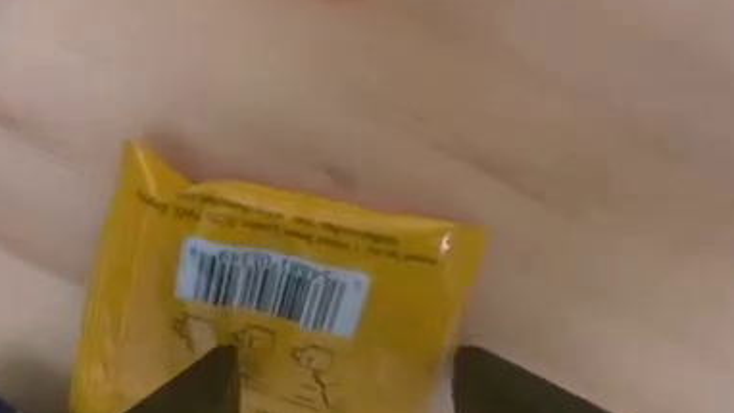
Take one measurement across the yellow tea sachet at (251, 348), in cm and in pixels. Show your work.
Real span ≈ 6.5 cm
Edge pixels: (83, 307), (432, 393)
Apparent span = √((432 − 83)² + (393 − 307)²) = 359 px
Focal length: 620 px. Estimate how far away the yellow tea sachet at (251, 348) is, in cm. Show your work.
Depth = focal length × real span / apparent span = 620 × 6.5 / 359 = 11.2 cm
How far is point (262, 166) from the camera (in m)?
0.10
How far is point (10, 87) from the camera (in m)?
0.11
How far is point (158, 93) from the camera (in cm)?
10.3
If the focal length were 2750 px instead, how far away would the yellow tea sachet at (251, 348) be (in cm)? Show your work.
Depth = focal length × real span / apparent span = 2750 × 6.5 / 359 = 49.8 cm
